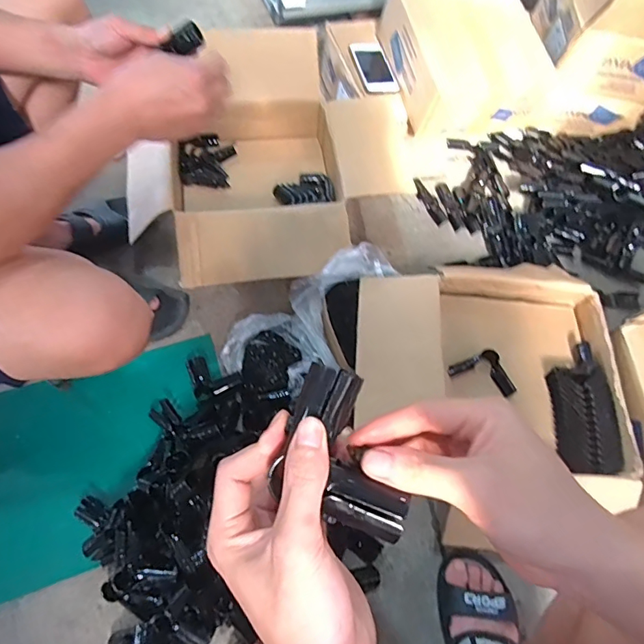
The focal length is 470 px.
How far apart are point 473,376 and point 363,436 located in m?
0.555

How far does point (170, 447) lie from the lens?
0.679m

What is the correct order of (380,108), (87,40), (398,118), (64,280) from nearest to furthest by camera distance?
(64,280) < (87,40) < (380,108) < (398,118)

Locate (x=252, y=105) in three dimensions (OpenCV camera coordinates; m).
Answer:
(-0.146, -0.454, 0.979)

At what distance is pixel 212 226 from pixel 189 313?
17.8cm

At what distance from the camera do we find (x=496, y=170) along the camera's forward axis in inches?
42.66

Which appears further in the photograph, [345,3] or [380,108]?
[345,3]

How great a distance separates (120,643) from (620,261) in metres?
1.105

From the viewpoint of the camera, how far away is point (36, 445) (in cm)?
75.3

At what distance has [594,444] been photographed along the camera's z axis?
703 millimetres

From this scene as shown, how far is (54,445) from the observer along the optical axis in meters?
0.760

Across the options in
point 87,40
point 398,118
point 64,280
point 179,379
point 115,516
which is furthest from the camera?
point 398,118

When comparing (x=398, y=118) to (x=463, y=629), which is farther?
(x=398, y=118)

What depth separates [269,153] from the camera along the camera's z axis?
39.28 inches

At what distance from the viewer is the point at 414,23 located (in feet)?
3.048

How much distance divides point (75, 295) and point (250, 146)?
2.158 ft

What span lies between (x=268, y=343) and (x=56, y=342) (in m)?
0.431

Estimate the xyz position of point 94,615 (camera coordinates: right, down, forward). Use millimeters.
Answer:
(-317, 409, 652)

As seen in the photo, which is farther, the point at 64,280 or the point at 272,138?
the point at 272,138

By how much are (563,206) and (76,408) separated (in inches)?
40.63

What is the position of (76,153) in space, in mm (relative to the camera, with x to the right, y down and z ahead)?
(-234, -160, 446)

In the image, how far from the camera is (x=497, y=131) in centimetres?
115.4

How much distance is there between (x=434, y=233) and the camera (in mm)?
1011
